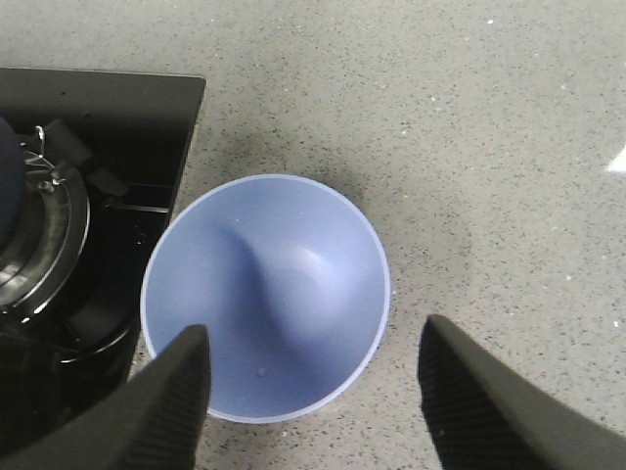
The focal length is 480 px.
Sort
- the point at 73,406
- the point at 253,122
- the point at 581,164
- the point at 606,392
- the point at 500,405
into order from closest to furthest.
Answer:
the point at 500,405 < the point at 606,392 < the point at 73,406 < the point at 581,164 < the point at 253,122

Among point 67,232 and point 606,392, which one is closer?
point 606,392

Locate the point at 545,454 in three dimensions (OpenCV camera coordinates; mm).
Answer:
(29, 29, 62)

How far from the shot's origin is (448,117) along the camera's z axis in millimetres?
400

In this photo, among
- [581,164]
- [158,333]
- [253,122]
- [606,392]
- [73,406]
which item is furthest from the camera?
[253,122]

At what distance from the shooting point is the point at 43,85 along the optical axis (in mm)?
452

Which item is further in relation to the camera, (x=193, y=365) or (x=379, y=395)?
(x=379, y=395)

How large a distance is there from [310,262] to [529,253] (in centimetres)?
15.9

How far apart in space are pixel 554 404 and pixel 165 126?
15.77 inches

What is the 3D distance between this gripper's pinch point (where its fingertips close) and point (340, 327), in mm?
212

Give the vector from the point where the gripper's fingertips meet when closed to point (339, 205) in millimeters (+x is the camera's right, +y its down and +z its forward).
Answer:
(14, -44, 183)

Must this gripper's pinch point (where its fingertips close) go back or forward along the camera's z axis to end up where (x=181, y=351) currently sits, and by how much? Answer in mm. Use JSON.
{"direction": "back", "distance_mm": 20}

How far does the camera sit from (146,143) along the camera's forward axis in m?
0.416

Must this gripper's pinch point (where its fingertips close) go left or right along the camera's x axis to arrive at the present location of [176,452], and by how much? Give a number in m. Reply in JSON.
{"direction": "left", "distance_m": 0.027}

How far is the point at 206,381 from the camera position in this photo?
0.109m

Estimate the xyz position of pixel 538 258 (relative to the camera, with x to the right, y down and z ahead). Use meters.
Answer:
(0.160, 0.024, 0.348)

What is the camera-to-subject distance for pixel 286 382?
0.312 metres

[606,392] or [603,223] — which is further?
[603,223]

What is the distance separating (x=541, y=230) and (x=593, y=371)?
10.1 cm

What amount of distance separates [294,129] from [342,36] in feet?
0.351

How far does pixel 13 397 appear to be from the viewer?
34.4cm

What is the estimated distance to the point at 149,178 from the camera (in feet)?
1.323

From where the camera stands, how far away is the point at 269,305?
0.343 meters

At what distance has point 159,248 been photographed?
0.974ft

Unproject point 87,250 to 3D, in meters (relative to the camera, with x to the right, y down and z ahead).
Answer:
(-0.182, 0.020, 0.383)

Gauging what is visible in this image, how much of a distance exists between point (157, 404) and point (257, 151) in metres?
0.340

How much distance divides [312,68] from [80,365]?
0.307m
